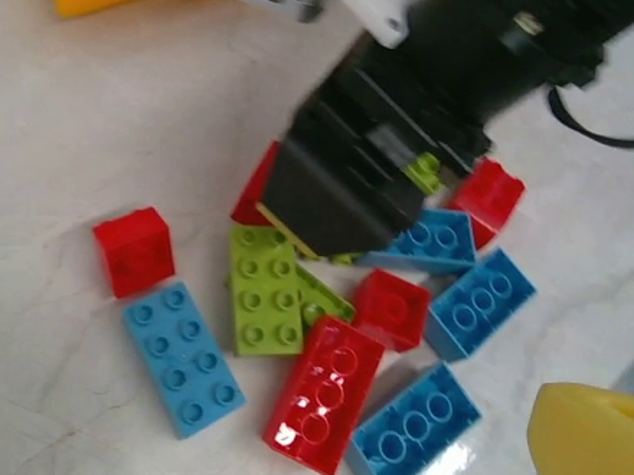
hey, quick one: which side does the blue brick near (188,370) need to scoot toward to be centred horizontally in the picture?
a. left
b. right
b. right
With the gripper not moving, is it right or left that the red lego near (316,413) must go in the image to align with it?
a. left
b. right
a. left
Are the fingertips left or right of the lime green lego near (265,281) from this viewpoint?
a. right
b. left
b. left
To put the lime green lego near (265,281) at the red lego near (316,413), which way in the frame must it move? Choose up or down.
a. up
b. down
b. down
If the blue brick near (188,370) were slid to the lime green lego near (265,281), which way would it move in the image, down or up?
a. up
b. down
a. up
